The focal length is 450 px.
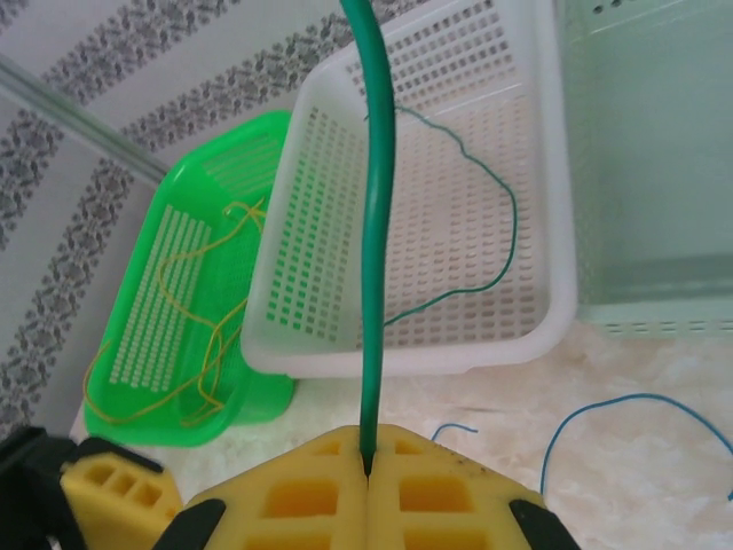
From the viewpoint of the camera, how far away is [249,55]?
0.609 meters

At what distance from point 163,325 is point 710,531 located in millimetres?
563

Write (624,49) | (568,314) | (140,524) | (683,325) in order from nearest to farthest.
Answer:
(140,524) < (568,314) < (683,325) < (624,49)

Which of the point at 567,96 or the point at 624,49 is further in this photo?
the point at 624,49

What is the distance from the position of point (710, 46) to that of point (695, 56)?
12mm

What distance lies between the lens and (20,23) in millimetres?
623

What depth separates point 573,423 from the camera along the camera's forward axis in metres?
0.311

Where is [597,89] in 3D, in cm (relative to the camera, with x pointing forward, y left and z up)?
(40.3, -20.8, 17.1)

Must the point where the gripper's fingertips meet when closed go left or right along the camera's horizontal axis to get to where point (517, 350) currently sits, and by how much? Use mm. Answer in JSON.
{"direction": "right", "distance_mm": 82}

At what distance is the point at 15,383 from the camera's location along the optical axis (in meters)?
0.686

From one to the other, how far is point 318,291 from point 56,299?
22.20 inches

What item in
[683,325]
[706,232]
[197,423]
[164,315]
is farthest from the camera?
[164,315]

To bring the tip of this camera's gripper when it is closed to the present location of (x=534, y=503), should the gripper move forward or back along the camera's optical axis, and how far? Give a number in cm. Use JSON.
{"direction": "back", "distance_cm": 3.1}

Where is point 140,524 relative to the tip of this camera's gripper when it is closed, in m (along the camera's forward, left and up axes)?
(0.091, 0.094, -0.066)

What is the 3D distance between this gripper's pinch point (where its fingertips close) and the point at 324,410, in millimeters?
354

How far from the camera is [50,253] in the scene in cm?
74.2

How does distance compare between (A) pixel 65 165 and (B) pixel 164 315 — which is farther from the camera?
(A) pixel 65 165

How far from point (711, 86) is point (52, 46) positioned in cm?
81.2

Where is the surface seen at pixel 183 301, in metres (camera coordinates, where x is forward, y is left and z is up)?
(0.601, 0.245, -0.030)

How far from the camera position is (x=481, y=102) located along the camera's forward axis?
46.9 cm

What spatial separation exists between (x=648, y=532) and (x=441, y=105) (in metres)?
0.418

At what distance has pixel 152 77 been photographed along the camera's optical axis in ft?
2.218

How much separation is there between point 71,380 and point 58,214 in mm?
282

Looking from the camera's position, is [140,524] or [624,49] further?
[624,49]

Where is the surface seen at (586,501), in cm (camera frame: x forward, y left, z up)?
(28.8, -14.2, -14.3)

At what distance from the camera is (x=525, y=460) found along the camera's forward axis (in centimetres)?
31.8

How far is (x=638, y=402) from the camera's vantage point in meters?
0.294
